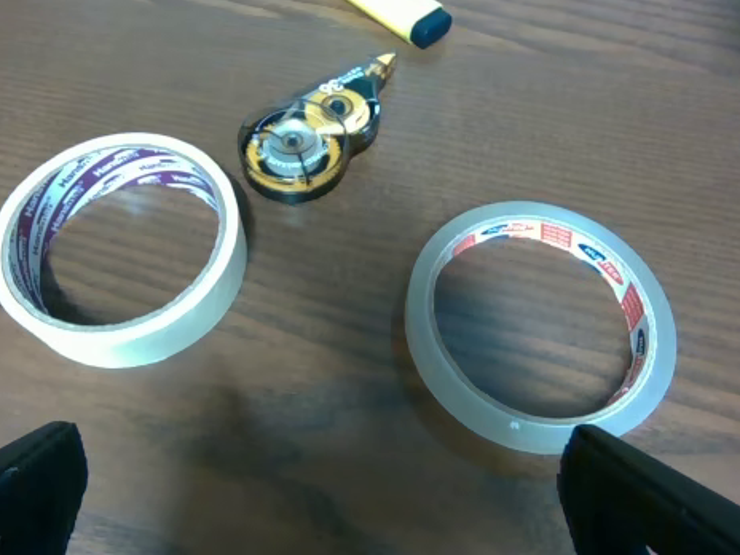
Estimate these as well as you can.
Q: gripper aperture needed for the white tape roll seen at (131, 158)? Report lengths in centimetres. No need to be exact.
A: 9 cm.
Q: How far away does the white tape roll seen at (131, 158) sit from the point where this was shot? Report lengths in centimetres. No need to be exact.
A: 21 cm.
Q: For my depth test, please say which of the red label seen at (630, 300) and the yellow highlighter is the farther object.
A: The yellow highlighter.
